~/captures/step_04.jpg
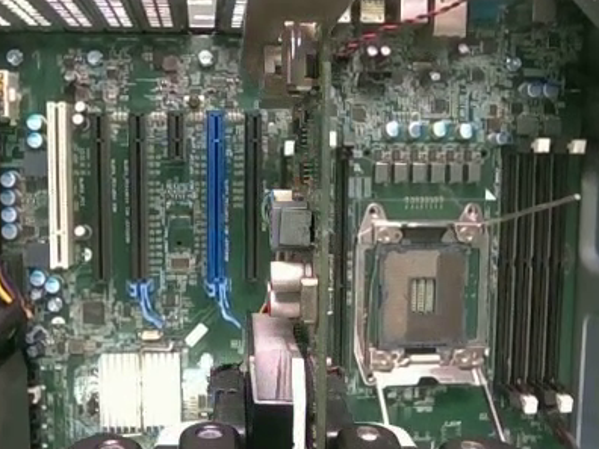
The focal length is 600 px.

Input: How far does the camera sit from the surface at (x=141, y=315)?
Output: From where the picture was taken, the surface at (x=141, y=315) is about 31.8 cm away.
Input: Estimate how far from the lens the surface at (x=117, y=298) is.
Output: The z-distance from the camera to the surface at (x=117, y=298) is 31.6 cm.
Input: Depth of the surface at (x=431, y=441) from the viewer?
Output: Judging by eye, the surface at (x=431, y=441) is 35.2 cm from the camera.
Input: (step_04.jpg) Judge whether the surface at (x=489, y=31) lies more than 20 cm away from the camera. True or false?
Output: True
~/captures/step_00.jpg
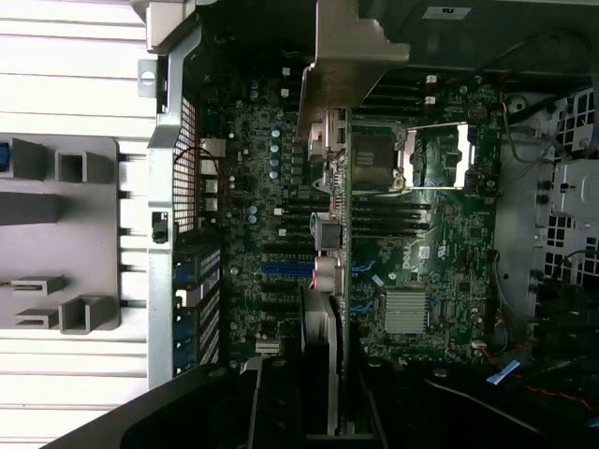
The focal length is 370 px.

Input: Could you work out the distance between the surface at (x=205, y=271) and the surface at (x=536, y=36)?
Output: The distance from the surface at (x=205, y=271) to the surface at (x=536, y=36) is 32.8 cm.
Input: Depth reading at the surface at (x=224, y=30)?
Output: Along the camera's viewing axis, the surface at (x=224, y=30) is 29.1 cm out.
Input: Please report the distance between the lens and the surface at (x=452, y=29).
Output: The z-distance from the camera to the surface at (x=452, y=29) is 28.9 cm.
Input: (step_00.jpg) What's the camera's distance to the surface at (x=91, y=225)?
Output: The camera sees the surface at (x=91, y=225) at a depth of 39.0 cm.
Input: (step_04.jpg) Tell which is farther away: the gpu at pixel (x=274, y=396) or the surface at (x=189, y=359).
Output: Given the gpu at pixel (x=274, y=396) and the surface at (x=189, y=359), the farther one from the lens is the surface at (x=189, y=359).
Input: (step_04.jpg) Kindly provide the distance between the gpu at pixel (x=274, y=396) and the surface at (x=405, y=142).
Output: Straight-line distance, the gpu at pixel (x=274, y=396) to the surface at (x=405, y=142): 23.7 cm.
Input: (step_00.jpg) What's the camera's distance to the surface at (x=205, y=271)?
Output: The range from the camera to the surface at (x=205, y=271) is 30.5 cm.
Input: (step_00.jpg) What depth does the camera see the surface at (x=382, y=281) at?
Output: The surface at (x=382, y=281) appears at a camera distance of 38.7 cm.
